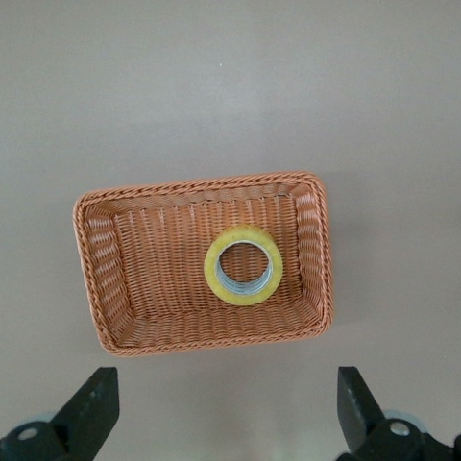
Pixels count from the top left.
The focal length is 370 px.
Calculate the tool-frame translation, excluding approach, that aligns the gripper with the brown basket at column 146, row 237. Report lengths in centimetres. Return JSON. Positive means right and down.
Answer:
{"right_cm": -15.1, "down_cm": -2.3}
